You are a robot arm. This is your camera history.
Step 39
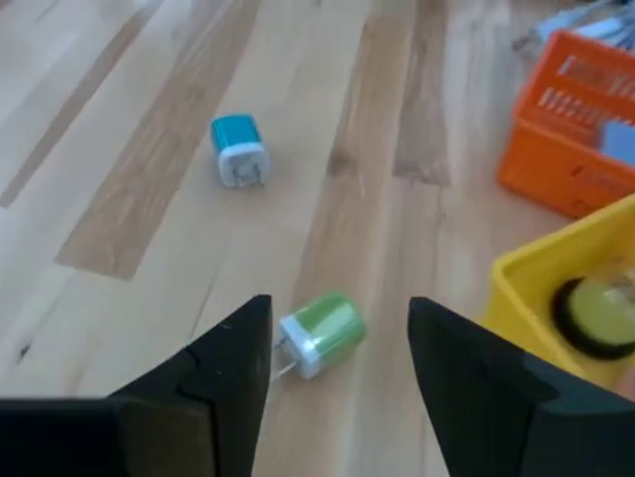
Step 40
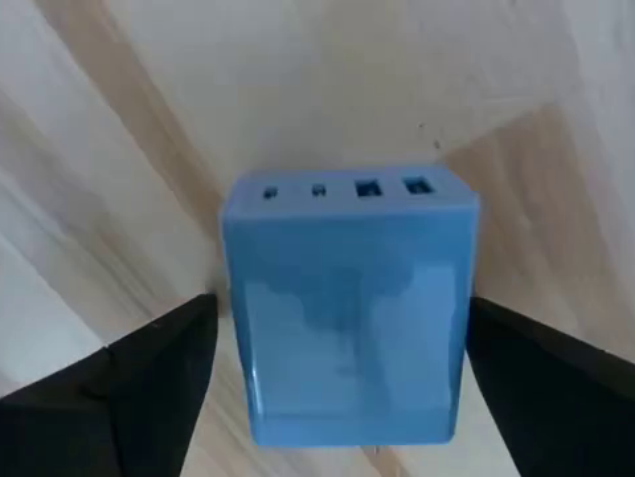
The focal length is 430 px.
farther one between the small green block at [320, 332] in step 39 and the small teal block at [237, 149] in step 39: The small teal block.
